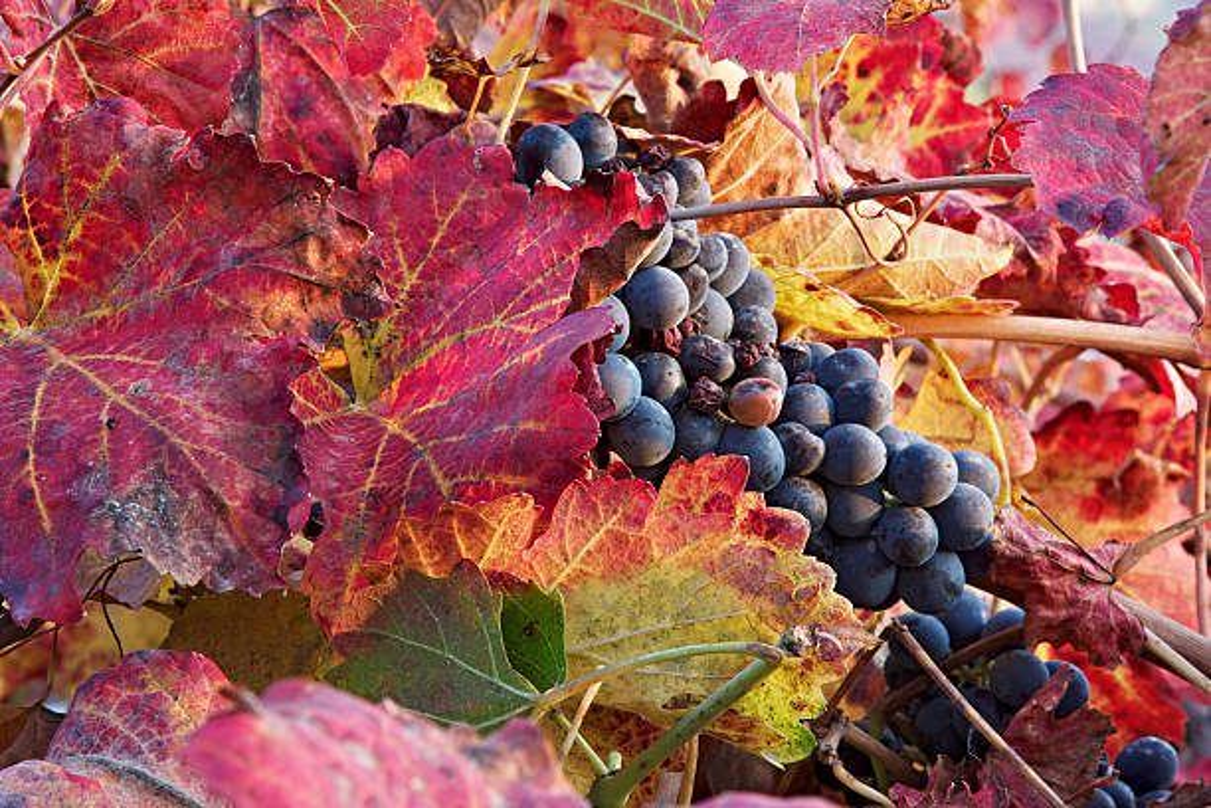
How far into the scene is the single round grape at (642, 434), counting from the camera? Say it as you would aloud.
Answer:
four hundred five millimetres
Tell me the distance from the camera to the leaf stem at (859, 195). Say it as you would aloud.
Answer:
four hundred thirty-eight millimetres
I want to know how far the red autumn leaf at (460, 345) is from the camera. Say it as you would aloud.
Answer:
three hundred eighty-five millimetres
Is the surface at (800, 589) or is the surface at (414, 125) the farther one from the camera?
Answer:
the surface at (414, 125)
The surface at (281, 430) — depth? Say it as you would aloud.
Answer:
three hundred fifty-four millimetres
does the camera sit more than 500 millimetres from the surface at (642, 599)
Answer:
no
